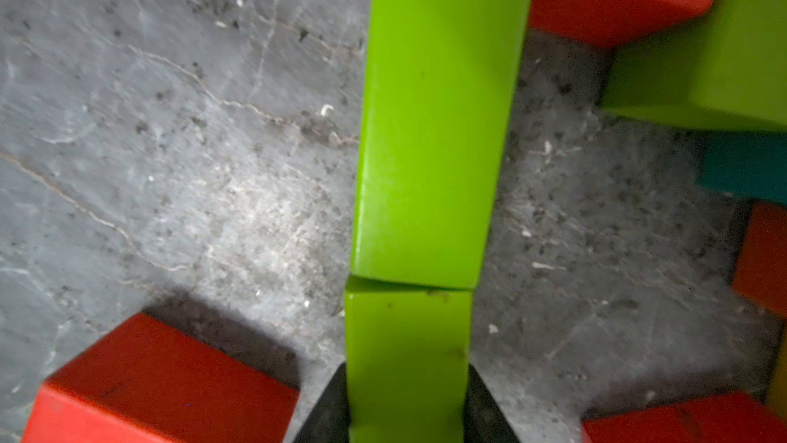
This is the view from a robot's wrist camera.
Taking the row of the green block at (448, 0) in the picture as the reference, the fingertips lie below it.
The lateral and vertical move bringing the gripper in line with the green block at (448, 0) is 6 mm right and 94 mm up.
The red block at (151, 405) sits 72 mm from the gripper's fingertips.
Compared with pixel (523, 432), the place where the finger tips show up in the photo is higher.
